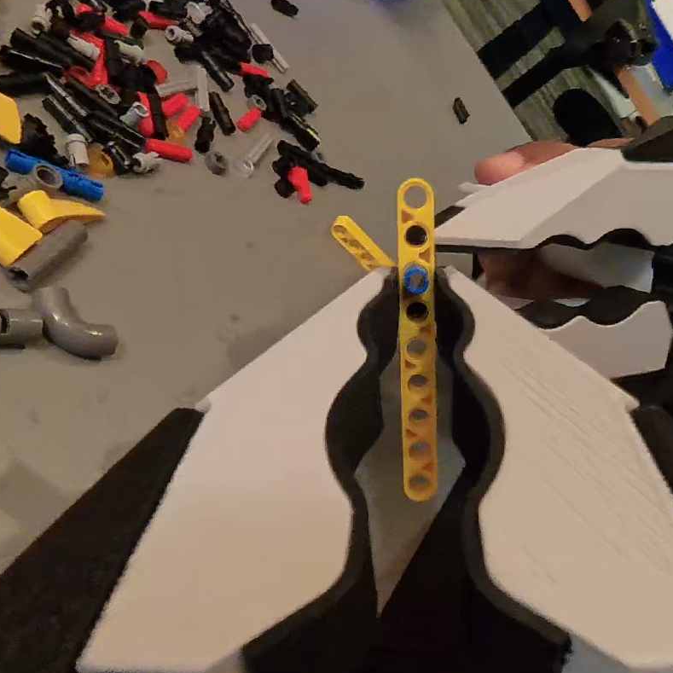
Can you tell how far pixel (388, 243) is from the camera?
Close to 12.5 inches.
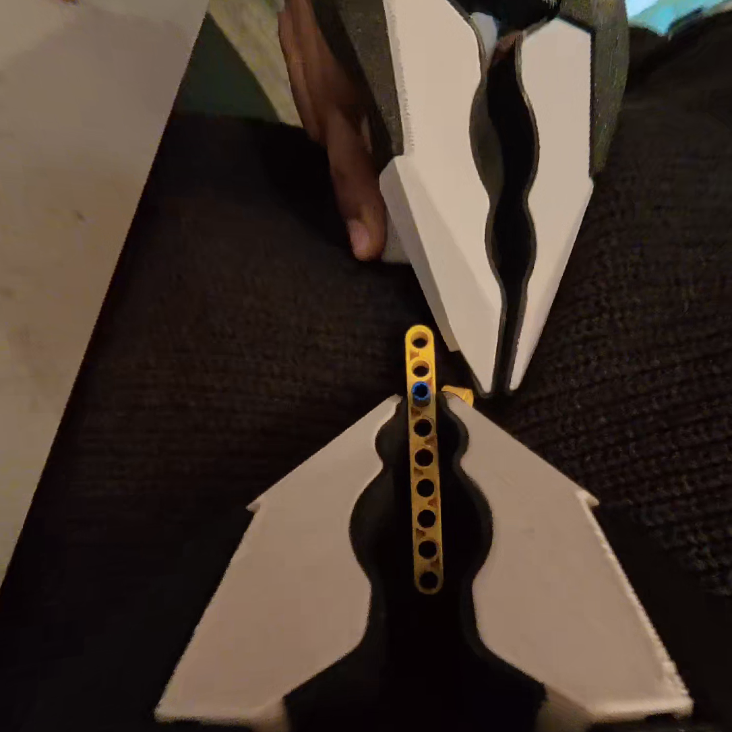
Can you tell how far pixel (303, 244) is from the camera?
Close to 7.4 inches.
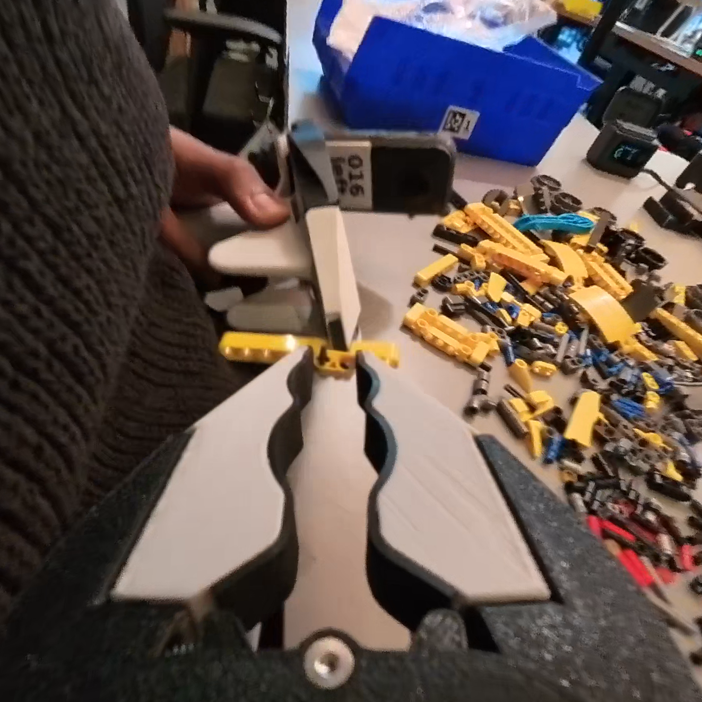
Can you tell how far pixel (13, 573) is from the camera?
Close to 3.4 inches.
